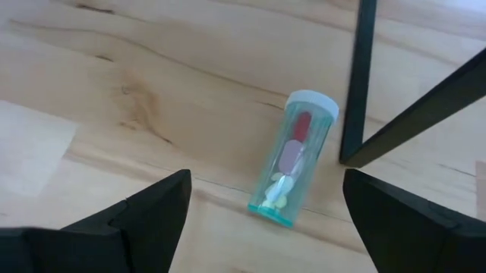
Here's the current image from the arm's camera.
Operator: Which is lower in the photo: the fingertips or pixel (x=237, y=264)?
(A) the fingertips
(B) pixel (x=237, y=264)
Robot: (B) pixel (x=237, y=264)
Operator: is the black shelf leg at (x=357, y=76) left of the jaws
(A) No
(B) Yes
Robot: (A) No
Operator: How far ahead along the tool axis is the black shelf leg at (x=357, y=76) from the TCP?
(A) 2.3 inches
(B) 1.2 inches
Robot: (A) 2.3 inches
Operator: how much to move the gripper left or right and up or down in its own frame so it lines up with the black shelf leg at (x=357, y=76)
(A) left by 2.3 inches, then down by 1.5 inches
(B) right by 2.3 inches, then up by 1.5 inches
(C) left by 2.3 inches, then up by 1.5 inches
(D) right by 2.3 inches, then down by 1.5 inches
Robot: (B) right by 2.3 inches, then up by 1.5 inches
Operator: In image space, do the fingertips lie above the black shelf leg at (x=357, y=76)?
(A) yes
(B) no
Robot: (B) no
